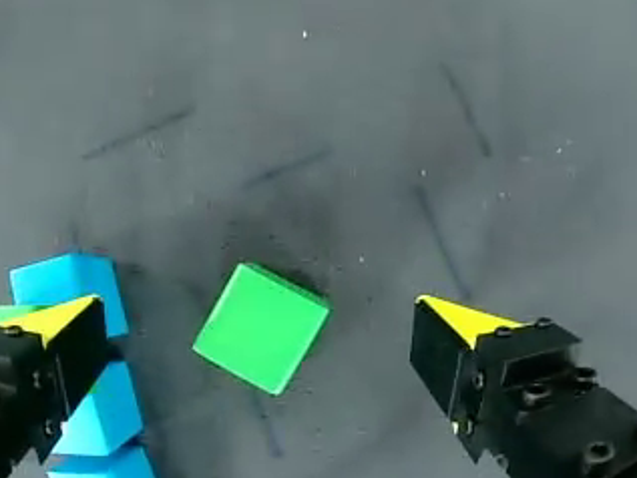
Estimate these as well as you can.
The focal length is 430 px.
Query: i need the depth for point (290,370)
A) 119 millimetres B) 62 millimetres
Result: A) 119 millimetres
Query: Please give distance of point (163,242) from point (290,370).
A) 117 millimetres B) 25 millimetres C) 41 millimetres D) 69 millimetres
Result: D) 69 millimetres
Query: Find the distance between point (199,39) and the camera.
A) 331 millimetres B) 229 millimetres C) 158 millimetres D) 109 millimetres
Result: C) 158 millimetres
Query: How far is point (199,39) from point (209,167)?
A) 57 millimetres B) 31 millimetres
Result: A) 57 millimetres
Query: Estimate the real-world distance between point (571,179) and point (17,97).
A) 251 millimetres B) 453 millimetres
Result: A) 251 millimetres
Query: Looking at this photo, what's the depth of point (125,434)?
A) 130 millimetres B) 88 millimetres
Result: A) 130 millimetres
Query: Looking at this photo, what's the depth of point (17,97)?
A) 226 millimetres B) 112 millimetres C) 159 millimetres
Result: C) 159 millimetres
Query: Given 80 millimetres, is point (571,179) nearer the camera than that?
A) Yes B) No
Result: B) No
